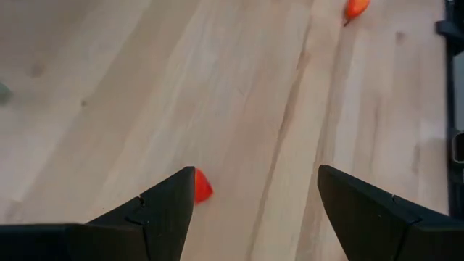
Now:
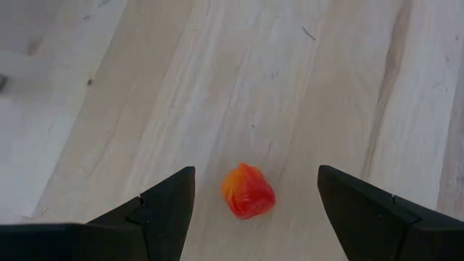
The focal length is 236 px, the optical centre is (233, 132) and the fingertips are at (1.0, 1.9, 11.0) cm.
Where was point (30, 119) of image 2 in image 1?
[29, 126]
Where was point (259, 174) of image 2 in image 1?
[203, 174]
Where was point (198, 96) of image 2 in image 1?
[166, 120]
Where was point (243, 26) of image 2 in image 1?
[201, 78]
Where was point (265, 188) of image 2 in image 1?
[206, 182]
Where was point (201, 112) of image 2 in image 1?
[168, 130]
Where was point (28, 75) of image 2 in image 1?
[31, 92]
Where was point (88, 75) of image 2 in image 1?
[83, 98]
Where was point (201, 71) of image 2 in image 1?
[170, 104]
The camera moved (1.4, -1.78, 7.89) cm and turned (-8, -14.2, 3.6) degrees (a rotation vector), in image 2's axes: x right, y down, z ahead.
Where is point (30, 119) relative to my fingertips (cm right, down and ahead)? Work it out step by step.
Match in image 1: (29, 126)
Lens distortion: small
Without the rotation = (29, 126) rotated by (8, 14.2, -3.6) degrees = (112, 105)
Shift in x = 112 - 30 = 82 px
Pixels from centre = 112 - 233 = -121 px
Depth = (focal length * move right - pixels from centre * move ahead) / shift = (236 * 1.4 - (-121) * 7.89) / 82 = (330.4 - (-954.69)) / 82 = 1285.09 / 82 = 15.7 cm
Right of the camera ~ -13.8 cm
Down from the camera ~ -0.9 cm
From the fingertips = (right, down, depth) - fingertips = (-13.8, -0.9, 15.7) - (1.0, 1.9, 11.0) = (-14.8, -2.8, 4.7) cm
Would closing now pinch that exact spot? no
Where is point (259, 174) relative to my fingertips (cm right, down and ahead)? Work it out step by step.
Match in image 1: (203, 174)
Lens distortion: small
Without the rotation = (203, 174) rotated by (8, 14.2, -3.6) degrees = (263, 140)
Shift in y = 140 - 174 = -34 px
Pixels from centre = 140 - 132 = 8 px
Depth = (focal length * move down - pixels from centre * move ahead) / shift = (236 * (-1.78) - 8 * 7.89) / (-34) = (-420.08 - 63.12) / (-34) = -483.2 / (-34) = 14.2 cm
Right of the camera = (x - centre x) * depth / focal length = (259 - 233) * 14.2 / 236 = 1.6 cm
Down from the camera = (y - centre y) * depth / focal length = (174 - 132) * 14.2 / 236 = 2.5 cm
From the fingertips = (right, down, depth) - fingertips = (1.6, 2.5, 14.2) - (1.0, 1.9, 11.0) = (0.6, 0.6, 3.2) cm
Would closing now pinch that exact spot? no
